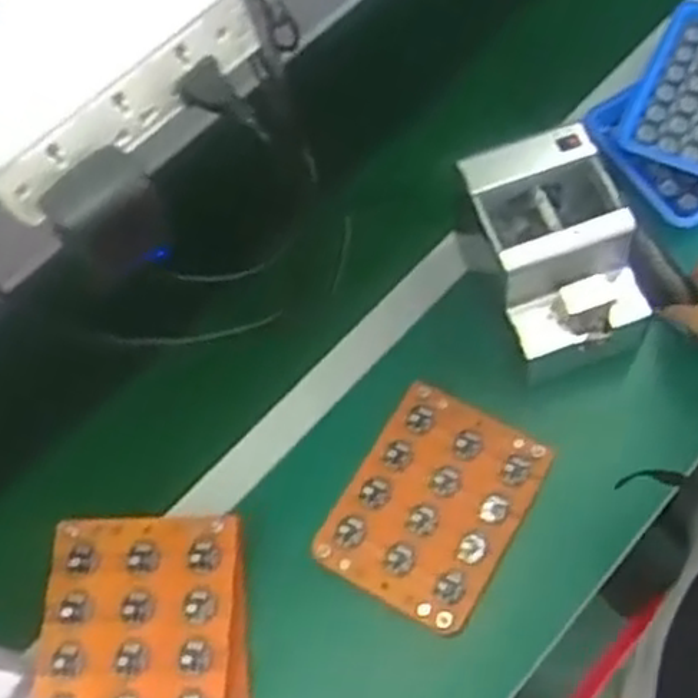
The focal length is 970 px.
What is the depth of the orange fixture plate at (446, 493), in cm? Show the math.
Endpoints: (483, 412), (378, 600)
Physical size: about 19.4 cm
Size in pixels = sqrt((483 - 378)^2 + (600 - 412)^2) = 215 px
Distance = focal length * physical size / size in pixels = 970 * 19.4 / 215 = 87.5 cm
